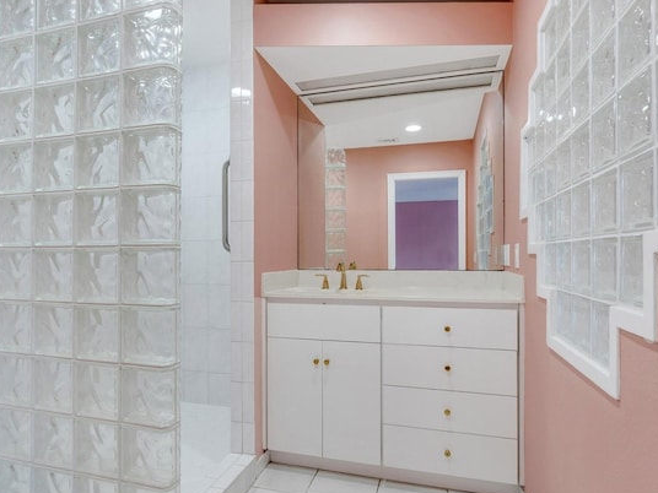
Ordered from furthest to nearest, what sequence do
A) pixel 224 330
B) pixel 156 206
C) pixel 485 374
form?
1. pixel 224 330
2. pixel 485 374
3. pixel 156 206

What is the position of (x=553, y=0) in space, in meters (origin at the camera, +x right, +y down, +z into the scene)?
(0.71, -0.78, 1.32)

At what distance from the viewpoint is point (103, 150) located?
1.37m

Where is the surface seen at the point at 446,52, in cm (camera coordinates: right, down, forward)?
(60, -100, 212)

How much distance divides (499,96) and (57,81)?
2.17m

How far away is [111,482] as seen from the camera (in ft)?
4.40

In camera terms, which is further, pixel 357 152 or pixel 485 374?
pixel 357 152

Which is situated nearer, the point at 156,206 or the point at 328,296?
the point at 156,206

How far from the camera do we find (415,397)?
1911 millimetres

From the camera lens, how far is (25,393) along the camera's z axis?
144 cm

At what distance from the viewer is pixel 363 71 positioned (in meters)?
2.33

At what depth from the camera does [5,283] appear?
4.81ft

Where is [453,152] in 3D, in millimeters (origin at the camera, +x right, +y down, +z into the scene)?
(745, -563, 2461)

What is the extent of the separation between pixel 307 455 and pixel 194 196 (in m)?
1.92

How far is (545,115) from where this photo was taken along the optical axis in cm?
144

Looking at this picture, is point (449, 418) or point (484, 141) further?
point (484, 141)

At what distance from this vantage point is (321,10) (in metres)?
2.06

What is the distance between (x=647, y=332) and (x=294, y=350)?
5.18ft

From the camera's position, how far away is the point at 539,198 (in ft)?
4.97

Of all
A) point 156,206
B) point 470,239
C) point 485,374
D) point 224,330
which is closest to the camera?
point 156,206

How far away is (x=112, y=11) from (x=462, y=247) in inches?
79.3

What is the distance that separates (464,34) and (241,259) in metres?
1.59

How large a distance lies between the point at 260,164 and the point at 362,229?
0.80 metres
